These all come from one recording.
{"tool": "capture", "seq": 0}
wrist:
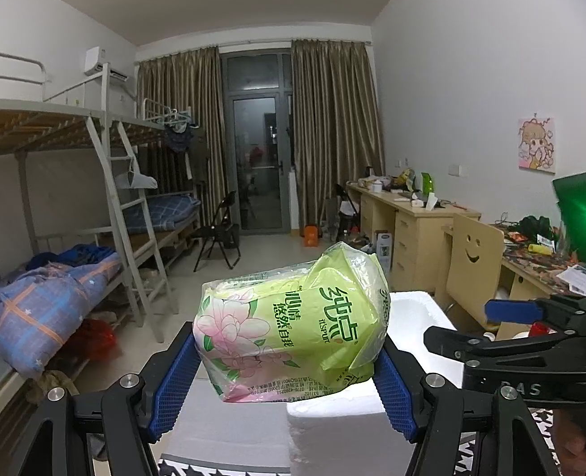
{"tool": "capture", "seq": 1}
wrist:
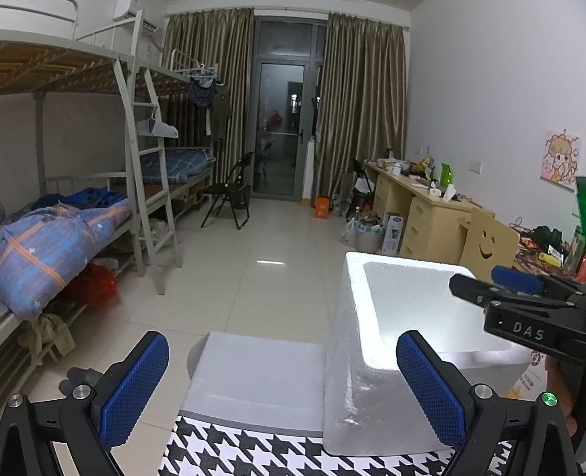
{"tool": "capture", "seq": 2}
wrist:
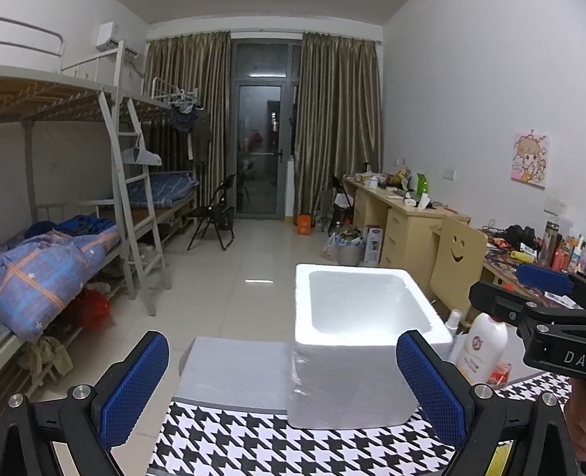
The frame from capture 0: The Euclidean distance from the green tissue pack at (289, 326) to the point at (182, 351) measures 0.04 m.
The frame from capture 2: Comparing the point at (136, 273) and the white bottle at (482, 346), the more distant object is the point at (136, 273).
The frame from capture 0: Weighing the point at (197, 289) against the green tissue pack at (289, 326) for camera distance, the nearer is the green tissue pack at (289, 326).
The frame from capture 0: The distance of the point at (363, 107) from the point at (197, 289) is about 2.99 m.
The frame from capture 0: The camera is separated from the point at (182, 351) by 0.09 m.
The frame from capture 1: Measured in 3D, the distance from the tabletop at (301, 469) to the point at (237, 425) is 0.09 m.
